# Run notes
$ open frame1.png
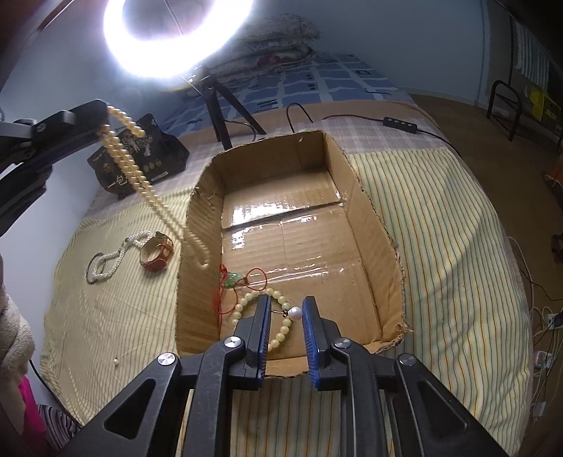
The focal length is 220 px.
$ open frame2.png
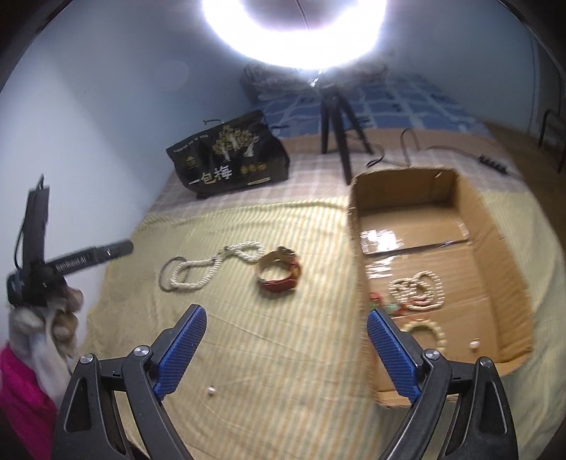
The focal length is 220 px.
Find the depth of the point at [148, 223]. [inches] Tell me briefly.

It's roughly 18.8 inches from the lens.

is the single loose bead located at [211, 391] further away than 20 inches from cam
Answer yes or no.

No

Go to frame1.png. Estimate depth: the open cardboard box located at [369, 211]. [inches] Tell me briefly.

7.0 inches, roughly.

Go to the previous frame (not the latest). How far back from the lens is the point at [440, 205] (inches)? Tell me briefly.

8.6 inches, roughly.

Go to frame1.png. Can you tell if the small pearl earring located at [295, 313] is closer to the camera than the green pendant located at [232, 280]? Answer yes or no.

Yes

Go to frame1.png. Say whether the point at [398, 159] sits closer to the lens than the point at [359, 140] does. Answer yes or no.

Yes

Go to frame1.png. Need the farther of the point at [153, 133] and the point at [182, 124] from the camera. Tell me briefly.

Probably the point at [182, 124].

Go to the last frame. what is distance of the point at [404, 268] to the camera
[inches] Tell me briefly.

Estimated at 9.1 inches.

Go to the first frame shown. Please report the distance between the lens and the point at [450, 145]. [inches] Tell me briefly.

The camera is 11.2 inches from the point at [450, 145].

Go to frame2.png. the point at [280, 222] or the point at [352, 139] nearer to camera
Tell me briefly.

The point at [280, 222], by the look of it.

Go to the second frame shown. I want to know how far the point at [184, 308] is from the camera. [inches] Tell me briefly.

That's 11.8 inches.

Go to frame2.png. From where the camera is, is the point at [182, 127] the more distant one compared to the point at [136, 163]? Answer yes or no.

Yes

